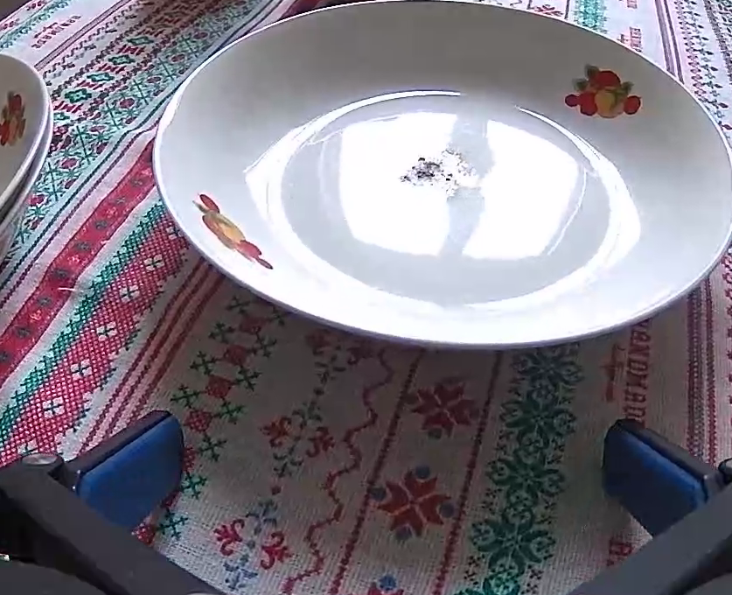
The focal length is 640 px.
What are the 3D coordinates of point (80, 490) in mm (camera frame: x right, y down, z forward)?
(-47, 32, 96)

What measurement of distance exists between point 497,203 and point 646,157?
57 mm

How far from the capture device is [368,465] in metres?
0.154

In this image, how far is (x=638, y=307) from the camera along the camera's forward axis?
0.469ft

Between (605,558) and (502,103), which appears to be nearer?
(605,558)

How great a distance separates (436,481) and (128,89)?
0.222m

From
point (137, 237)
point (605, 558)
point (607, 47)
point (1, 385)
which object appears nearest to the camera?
point (605, 558)

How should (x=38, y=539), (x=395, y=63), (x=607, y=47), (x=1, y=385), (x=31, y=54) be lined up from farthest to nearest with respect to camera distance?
(x=31, y=54) > (x=395, y=63) > (x=607, y=47) > (x=1, y=385) > (x=38, y=539)

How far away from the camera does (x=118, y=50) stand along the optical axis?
0.987ft

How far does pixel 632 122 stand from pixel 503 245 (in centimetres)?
7.6

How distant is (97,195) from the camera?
0.222 metres

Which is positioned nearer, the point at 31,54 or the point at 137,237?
the point at 137,237

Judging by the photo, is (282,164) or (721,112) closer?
(282,164)

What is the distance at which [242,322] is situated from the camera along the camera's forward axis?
18.3 centimetres

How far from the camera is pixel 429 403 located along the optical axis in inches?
6.50

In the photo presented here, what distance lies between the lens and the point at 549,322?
0.506 feet

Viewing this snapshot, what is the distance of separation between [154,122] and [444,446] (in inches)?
7.12

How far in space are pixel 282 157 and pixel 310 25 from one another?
6.2 centimetres

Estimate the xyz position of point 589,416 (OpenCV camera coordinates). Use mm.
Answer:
(58, 31, 160)

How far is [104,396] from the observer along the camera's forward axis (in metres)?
0.167

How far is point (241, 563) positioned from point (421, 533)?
41mm

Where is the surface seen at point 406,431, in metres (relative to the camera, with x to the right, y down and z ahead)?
(0.010, 0.033, 0.160)

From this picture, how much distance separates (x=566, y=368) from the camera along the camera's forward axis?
0.560 feet
